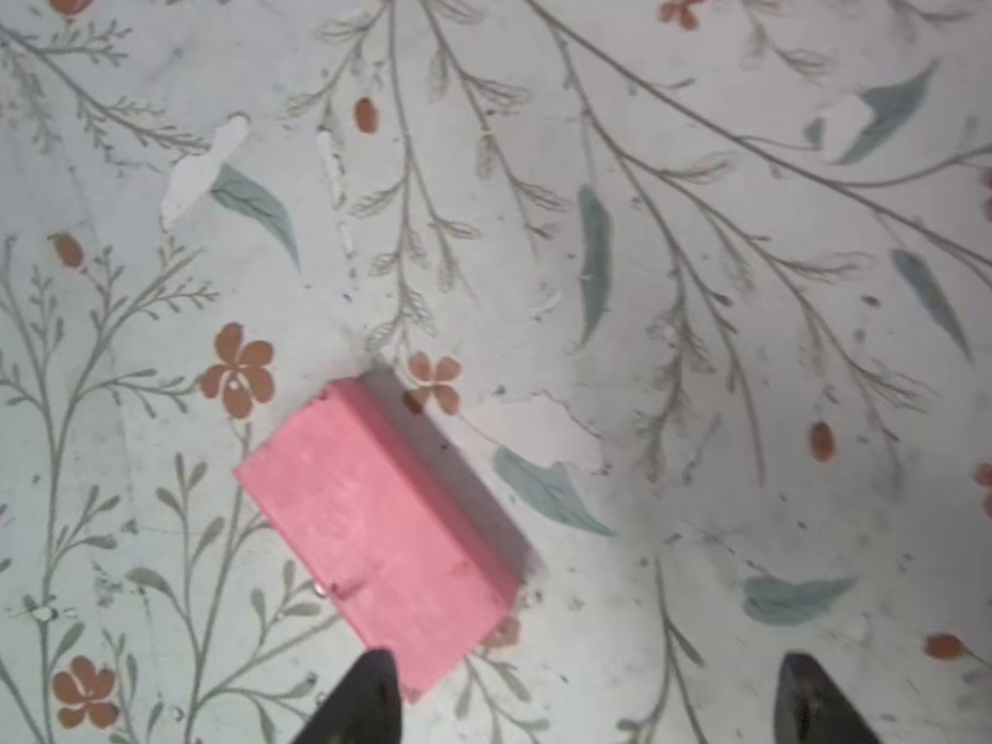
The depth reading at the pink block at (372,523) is 14.6 cm.
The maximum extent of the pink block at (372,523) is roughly 5.9 cm.
